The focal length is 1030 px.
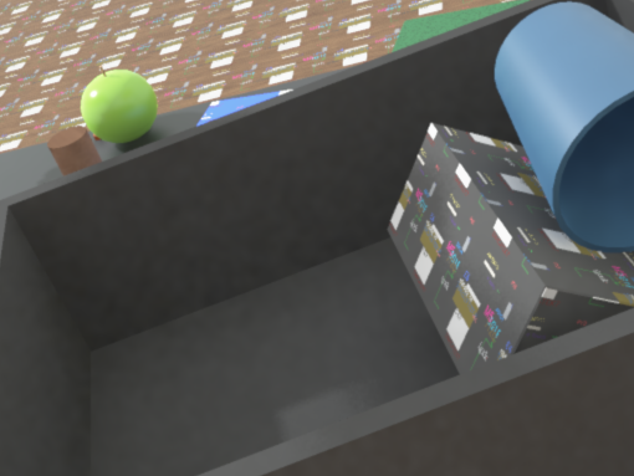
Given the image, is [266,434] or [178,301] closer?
[266,434]

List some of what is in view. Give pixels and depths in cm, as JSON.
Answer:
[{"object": "cup", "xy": [632, 147], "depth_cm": 49.4}]

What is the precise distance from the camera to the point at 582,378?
14.58 inches

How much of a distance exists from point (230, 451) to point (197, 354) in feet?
0.31

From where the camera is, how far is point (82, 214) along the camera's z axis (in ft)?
2.04

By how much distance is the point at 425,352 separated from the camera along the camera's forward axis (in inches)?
22.40

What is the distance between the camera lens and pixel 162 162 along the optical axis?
24.13 inches

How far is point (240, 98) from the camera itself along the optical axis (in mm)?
890

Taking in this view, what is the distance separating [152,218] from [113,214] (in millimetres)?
23

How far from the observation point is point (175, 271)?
65.2cm

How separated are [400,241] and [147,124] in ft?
1.39

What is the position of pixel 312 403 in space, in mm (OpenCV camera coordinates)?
(-2, 90, 564)

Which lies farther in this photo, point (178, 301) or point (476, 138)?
point (178, 301)

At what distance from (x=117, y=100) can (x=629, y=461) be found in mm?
605

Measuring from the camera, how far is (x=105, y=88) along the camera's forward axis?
88.9cm

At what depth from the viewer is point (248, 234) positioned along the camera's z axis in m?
0.65

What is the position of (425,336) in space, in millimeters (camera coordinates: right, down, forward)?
(61, 55, 580)
